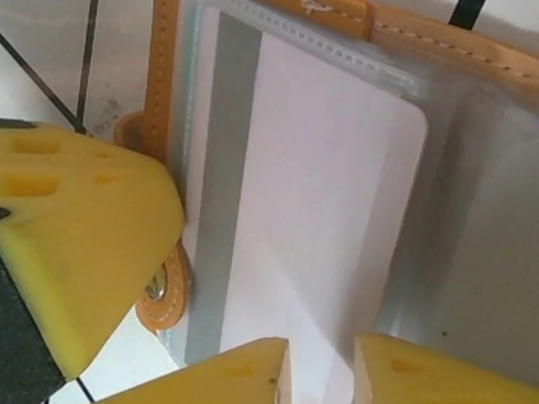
how much to move the arm left or right and up or down so it lines up with the white credit card at [311, 215]
A rough figure will do.
=> Left 2 millimeters, then up 16 millimeters
How far should I advance the hand so its fingertips are level with the white credit card at [311, 215]? A rough figure will do.
=> 18 millimeters
